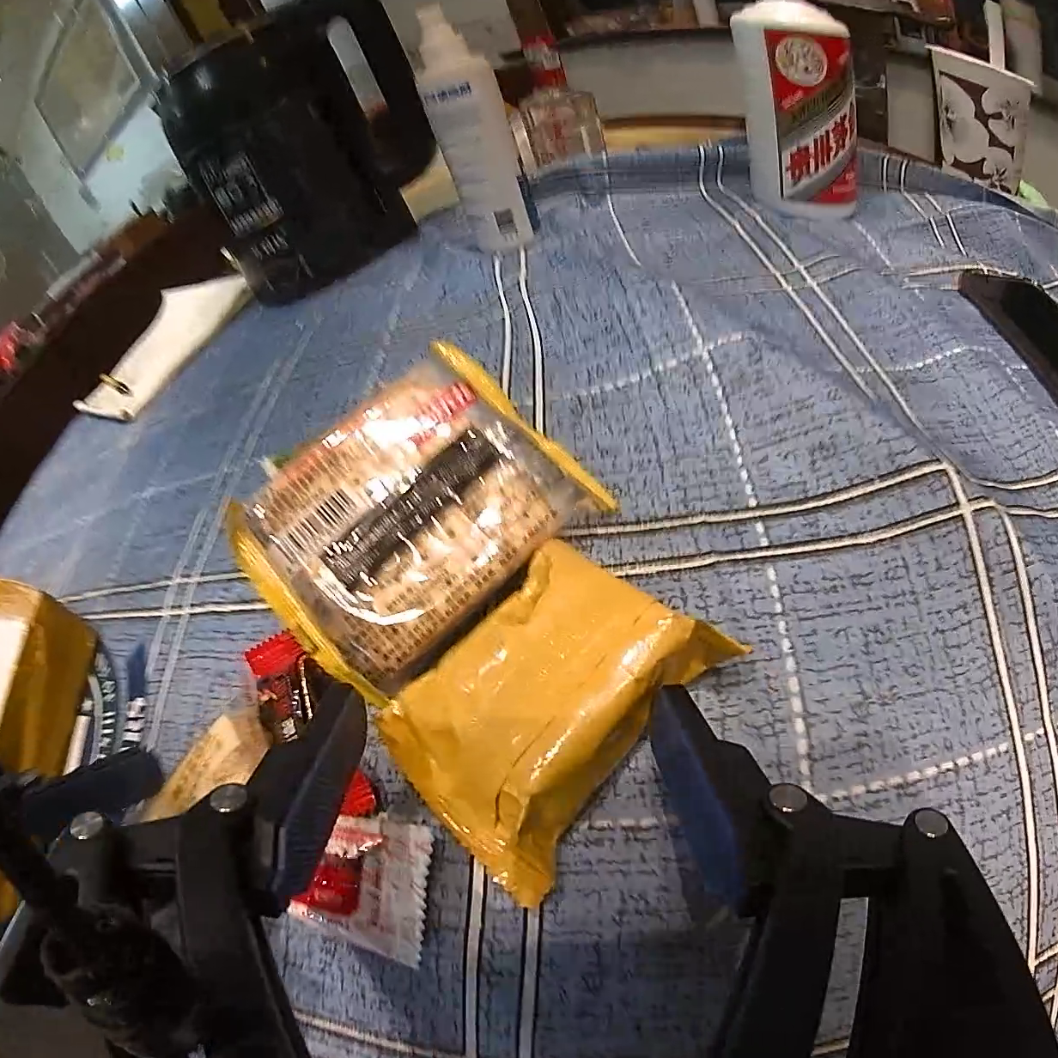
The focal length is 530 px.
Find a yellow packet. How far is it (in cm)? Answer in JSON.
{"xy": [538, 701], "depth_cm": 11.3}
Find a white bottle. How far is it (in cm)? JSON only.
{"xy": [504, 216], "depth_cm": 27.1}
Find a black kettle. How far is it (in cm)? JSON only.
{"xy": [270, 135], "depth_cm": 24.8}
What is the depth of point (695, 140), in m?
0.424
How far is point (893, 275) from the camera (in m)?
0.191
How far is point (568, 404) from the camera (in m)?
0.197
